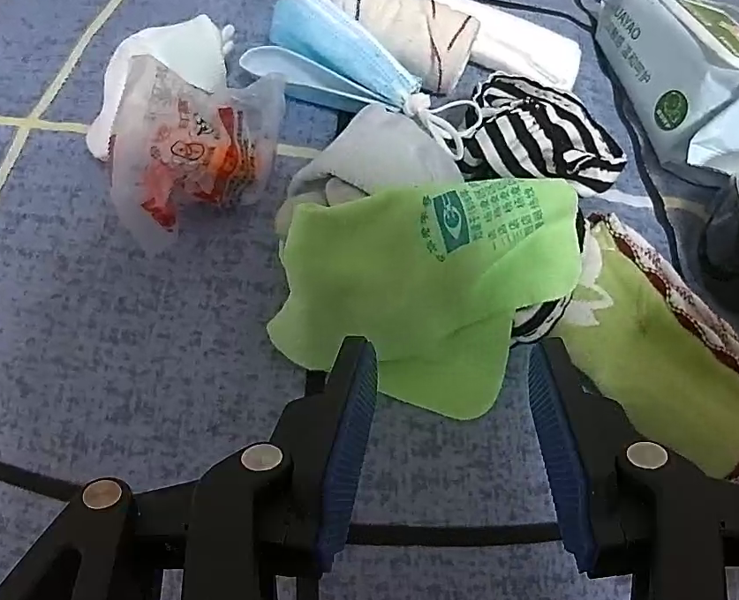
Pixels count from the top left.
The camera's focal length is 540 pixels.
The estimated depth of the spot at (622,268) from the camera is one hundred ninety-one millimetres.
The z-distance from the camera to the spot at (567,484) is eighty-four millimetres.
The spot at (259,185) has a depth from the camera of two hundred ten millimetres.
Comparing the spot at (353,444) with the spot at (116,308), the object at greater depth is the spot at (116,308).
Looking through the camera, the spot at (678,432) is about one hundred sixty-nine millimetres away.
